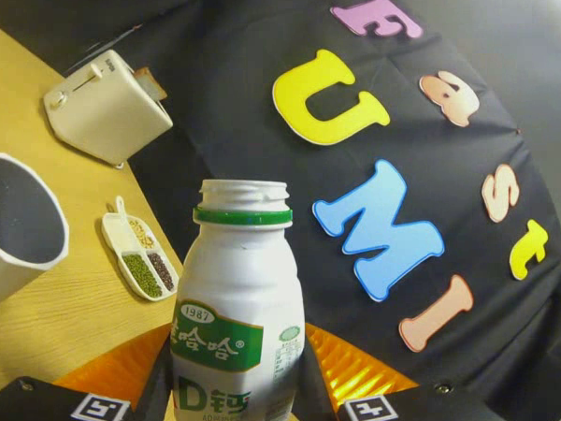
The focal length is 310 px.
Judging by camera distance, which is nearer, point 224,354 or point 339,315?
point 224,354

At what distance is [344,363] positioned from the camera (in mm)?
106

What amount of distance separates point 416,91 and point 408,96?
0.147ft

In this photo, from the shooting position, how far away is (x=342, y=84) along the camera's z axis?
2.577ft

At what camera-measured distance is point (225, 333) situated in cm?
9.8

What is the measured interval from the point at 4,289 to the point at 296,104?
786 millimetres

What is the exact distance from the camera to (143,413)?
6.7cm

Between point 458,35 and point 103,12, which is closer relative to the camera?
point 103,12

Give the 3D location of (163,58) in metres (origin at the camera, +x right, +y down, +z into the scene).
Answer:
(-0.336, -0.529, 0.768)

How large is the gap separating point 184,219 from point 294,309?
65.9 centimetres

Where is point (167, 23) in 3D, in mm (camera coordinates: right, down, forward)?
(-343, -709, 780)

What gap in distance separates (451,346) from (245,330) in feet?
3.053

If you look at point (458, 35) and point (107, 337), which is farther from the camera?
point (458, 35)

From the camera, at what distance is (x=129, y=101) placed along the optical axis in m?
0.392

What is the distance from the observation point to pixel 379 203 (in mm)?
757

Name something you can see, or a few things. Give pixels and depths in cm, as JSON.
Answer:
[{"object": "small white divided dish", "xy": [139, 252], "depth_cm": 39.9}, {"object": "white plastic bottle", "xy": [236, 326], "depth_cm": 9.8}, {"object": "cream toaster", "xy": [107, 107], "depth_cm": 37.7}]

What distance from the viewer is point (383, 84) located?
2.607ft

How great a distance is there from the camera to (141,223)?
1.485ft
